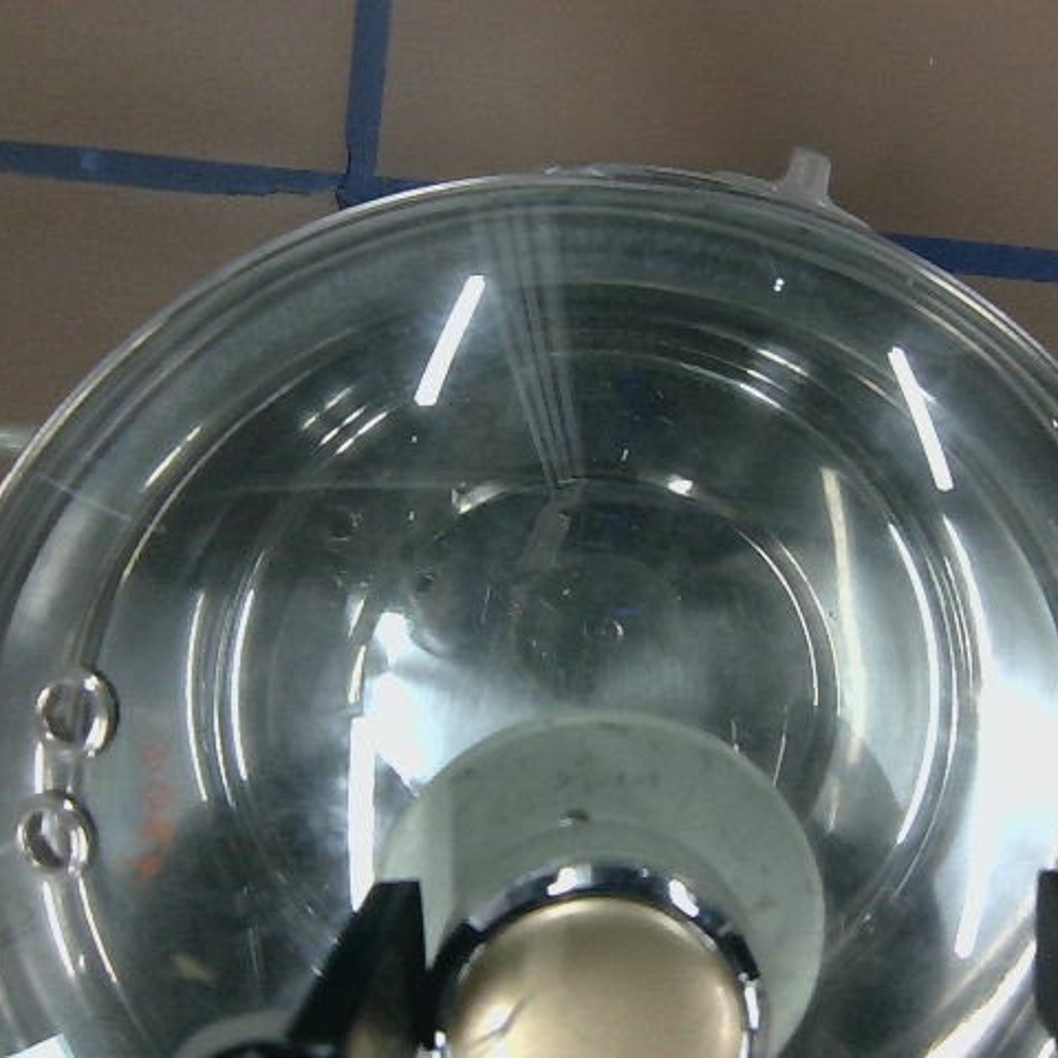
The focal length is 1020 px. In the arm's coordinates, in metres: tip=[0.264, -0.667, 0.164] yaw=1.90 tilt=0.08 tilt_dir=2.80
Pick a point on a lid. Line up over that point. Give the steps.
Lid: pixel (594, 512)
Going straight down, the gripper lands at: (726, 900)
Offset right in the image ≈ -0.020 m
Offset up in the image ≈ 0.060 m
Image right, in the arm's axes = (cos(yaw), sin(yaw)) = (cos(1.90), sin(1.90)) = (-0.323, 0.946)
Image up, in the arm's axes = (-sin(yaw), cos(yaw)) = (-0.946, -0.323)
Move = offset right × image right + offset up × image up = -0.020 × (-0.323, 0.946) + 0.060 × (-0.946, -0.323) = (-0.050, -0.038) m
New position = tip + move = (0.264, -0.667) + (-0.050, -0.038) = (0.214, -0.705) m
Distance to move = √((-0.050)² + (-0.038)²) = 0.063 m
Lined up to begin with (within 0.02 m)? 0.063 ≥ 0.02, so no
